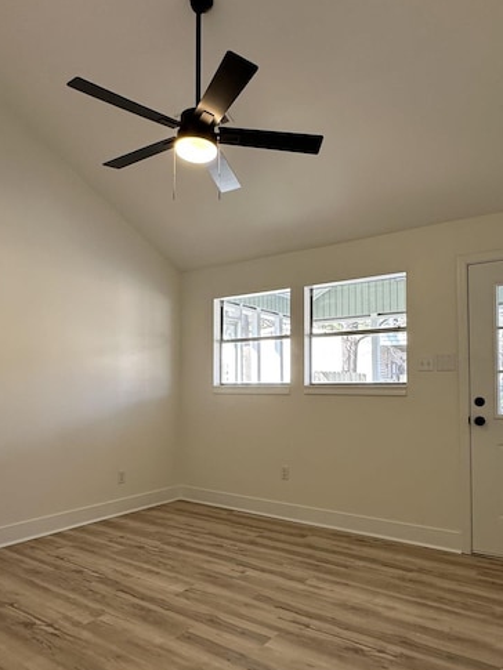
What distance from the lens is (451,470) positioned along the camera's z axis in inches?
147

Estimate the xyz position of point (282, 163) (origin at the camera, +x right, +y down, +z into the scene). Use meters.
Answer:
(0.23, -1.25, 3.92)

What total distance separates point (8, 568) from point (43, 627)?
1000 millimetres

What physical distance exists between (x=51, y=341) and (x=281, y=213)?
2.19m

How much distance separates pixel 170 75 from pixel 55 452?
2985 millimetres

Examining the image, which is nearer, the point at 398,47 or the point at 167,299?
the point at 398,47

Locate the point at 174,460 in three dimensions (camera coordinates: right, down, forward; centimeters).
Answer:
(-82, 137, 540)

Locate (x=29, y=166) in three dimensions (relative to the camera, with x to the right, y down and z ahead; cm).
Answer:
(-178, -133, 425)

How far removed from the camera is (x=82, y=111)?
155 inches

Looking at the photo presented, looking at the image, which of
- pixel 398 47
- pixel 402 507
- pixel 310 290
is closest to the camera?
pixel 398 47

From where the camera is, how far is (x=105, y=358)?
15.5ft

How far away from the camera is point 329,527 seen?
4.27m

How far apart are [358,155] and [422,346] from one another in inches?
58.5

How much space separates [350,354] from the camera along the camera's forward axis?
449 centimetres

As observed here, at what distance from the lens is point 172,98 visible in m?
3.60

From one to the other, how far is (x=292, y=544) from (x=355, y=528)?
65 cm

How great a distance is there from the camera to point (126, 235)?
5021 millimetres

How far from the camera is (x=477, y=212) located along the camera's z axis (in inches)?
151

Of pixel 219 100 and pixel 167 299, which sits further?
pixel 167 299

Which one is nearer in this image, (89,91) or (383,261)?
(89,91)

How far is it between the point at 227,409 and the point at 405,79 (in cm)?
321

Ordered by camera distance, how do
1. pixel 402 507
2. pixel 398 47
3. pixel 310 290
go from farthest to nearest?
pixel 310 290 → pixel 402 507 → pixel 398 47

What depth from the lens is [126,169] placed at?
439cm
